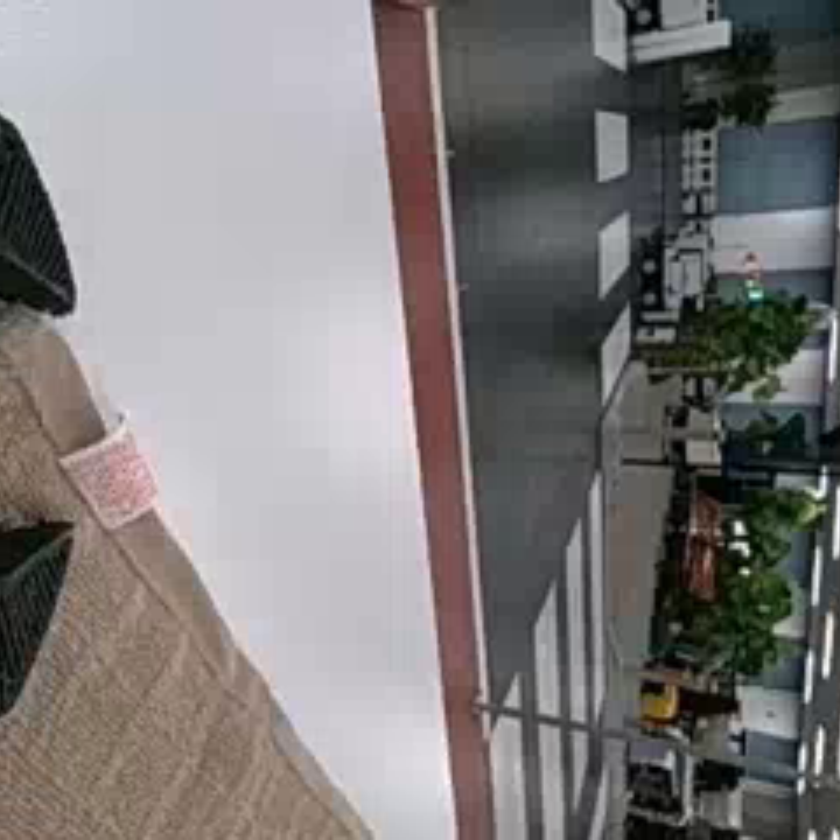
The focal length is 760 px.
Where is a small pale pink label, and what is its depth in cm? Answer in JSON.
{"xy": [110, 470], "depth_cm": 20.5}
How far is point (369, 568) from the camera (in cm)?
37.2
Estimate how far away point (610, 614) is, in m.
6.653
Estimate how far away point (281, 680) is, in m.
0.305
